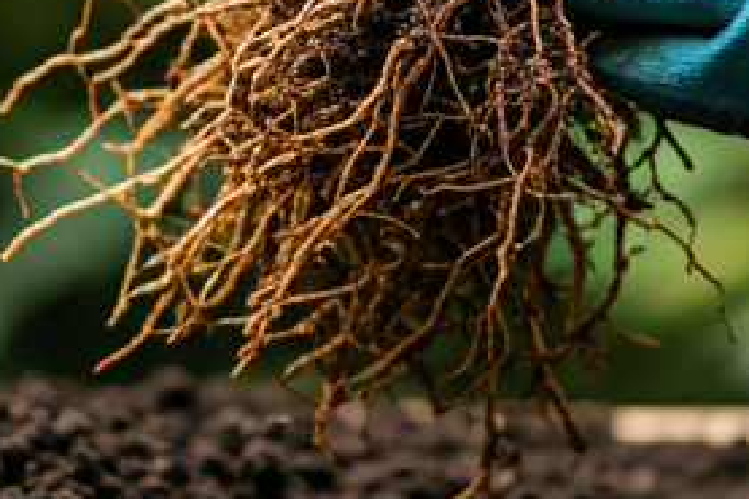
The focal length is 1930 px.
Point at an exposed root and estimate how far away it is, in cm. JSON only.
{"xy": [365, 160], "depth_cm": 51.7}
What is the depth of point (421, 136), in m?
0.518
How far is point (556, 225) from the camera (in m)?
0.539
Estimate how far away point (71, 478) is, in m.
0.550
